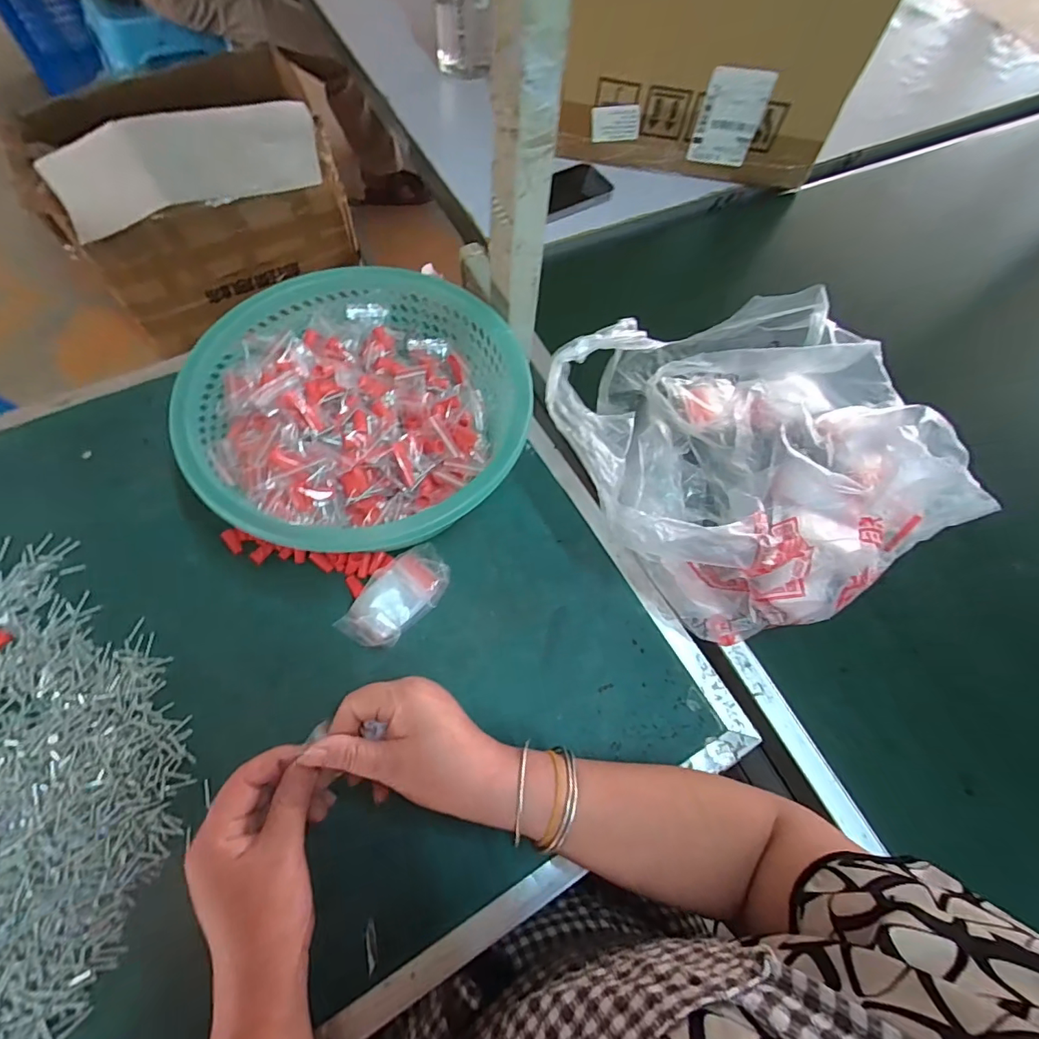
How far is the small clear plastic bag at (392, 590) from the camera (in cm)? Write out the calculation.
Edge pixels: (351, 639), (440, 557)
True size ~ 10.1 cm
Size in the image = sqrt((440 - 351)**2 + (639 - 557)**2) = 121 px
Focal length ~ 500 px
Distance from the camera = focal length * true size / size in the image = 500 * 10.1 / 121 = 41.7 cm
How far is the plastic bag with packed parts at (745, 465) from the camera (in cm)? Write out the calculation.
Edge pixels: (634, 319), (811, 625)
True size ~ 32.1 cm
Size in the image = sqrt((811 - 634)**2 + (625 - 319)**2) = 354 px
Distance from the camera = focal length * true size / size in the image = 500 * 32.1 / 354 = 45.3 cm
